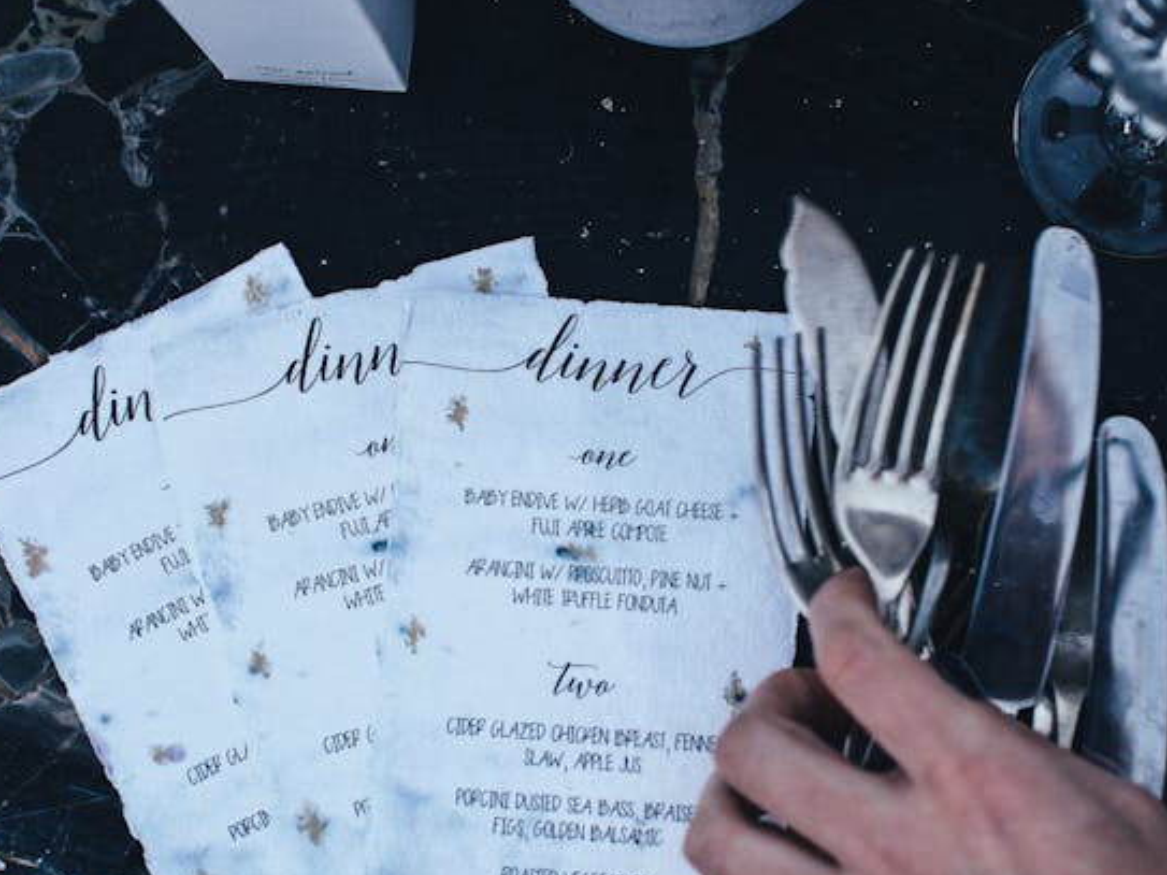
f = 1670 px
More than 30 inches between the camera and the knife near 1036,478? Answer: No
What's the depth of the fork near 903,431 in this frame, in inches? Reply in plain English. Answer: The camera is 15.8 inches from the fork near 903,431.
Check whether the spot at 102,512 lies at a greater depth than the spot at 981,495. Answer: Yes
Say the depth of the glass base near 1122,164. Answer in inches. Reply in plain English. Answer: Depth: 17.4 inches.
What's the camera depth reading for the spot at 570,873, in inches? Reply in plain English. Answer: Estimated at 17.9 inches.
Is the spot at 901,63 at less than 7 inches from the camera? Answer: No
how far is it the fork near 903,431 to the glass base near 1122,164
Answer in inches. Reply in plain English. Answer: My estimate is 4.1 inches.
